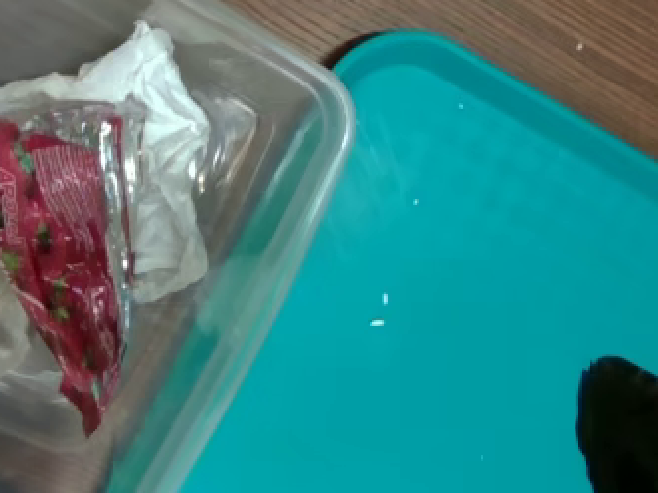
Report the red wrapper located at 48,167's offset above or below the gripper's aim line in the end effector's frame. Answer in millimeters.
The up/down offset of the red wrapper located at 48,167 from the tool axis, in the gripper's frame, is 37 millimeters down.
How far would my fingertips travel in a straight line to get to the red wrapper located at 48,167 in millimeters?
The red wrapper located at 48,167 is located 166 millimeters from the end effector's fingertips.
